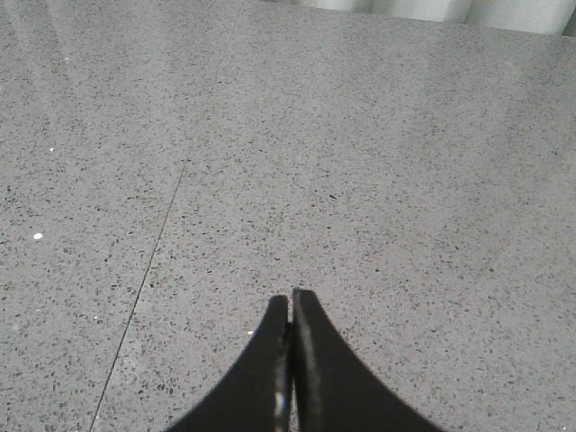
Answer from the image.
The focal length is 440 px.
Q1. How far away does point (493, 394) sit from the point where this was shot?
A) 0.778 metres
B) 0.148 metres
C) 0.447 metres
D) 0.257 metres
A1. D)

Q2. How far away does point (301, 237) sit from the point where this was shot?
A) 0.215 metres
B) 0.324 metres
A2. B)

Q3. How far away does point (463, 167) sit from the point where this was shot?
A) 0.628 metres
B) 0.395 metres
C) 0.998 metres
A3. B)

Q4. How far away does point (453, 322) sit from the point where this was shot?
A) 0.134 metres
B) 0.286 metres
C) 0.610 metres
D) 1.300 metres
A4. B)

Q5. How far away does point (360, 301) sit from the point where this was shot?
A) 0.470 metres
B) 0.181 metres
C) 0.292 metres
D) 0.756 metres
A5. C)

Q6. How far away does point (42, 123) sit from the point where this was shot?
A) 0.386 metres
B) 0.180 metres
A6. A)

